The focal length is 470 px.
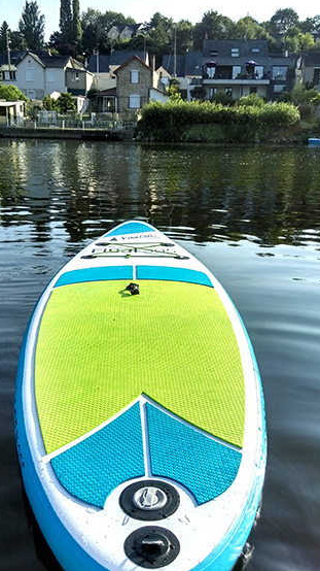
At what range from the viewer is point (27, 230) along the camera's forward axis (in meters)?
9.83

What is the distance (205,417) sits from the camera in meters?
2.81

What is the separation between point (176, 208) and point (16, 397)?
31.9 ft

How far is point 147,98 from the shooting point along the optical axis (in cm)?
5156

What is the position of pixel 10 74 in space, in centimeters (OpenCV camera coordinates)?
(-1899, -2675, 6015)

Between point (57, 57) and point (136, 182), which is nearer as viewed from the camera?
point (136, 182)

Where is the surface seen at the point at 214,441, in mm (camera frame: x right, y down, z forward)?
(308, 881, 2640)

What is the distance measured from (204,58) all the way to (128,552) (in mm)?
63538

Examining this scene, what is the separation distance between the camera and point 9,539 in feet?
8.42

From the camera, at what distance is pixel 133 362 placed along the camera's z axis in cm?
334

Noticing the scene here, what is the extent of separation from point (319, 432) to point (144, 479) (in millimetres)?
1699

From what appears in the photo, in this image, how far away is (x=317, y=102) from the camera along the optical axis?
46138mm

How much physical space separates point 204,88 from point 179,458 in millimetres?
58103

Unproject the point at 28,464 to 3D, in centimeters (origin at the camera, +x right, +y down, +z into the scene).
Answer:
(-72, 97, 253)

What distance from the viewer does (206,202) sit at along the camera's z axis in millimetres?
13184

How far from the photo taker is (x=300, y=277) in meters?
7.02

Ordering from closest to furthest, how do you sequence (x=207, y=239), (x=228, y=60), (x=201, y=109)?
(x=207, y=239)
(x=201, y=109)
(x=228, y=60)

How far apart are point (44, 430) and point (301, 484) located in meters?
1.66

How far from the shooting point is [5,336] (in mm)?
4997

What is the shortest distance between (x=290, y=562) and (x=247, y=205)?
11199 millimetres

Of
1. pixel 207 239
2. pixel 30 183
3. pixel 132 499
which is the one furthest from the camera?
pixel 30 183

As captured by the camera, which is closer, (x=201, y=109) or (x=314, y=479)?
(x=314, y=479)

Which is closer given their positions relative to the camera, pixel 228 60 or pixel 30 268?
pixel 30 268
